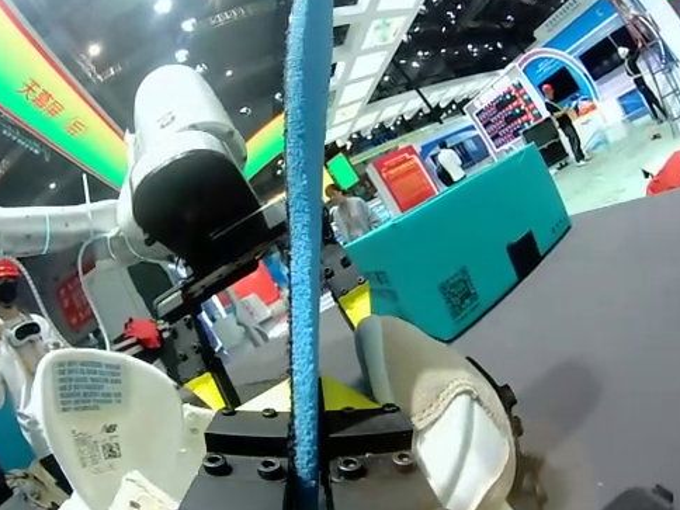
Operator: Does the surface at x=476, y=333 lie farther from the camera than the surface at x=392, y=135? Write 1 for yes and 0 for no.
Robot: 0
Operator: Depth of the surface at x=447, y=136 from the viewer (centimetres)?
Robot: approx. 773.6 centimeters
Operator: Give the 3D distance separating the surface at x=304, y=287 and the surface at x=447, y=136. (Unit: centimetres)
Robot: approx. 895.5 centimeters
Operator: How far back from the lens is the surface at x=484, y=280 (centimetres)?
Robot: approx. 30.8 centimeters
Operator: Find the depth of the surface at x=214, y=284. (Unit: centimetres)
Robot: approx. 18.4 centimeters
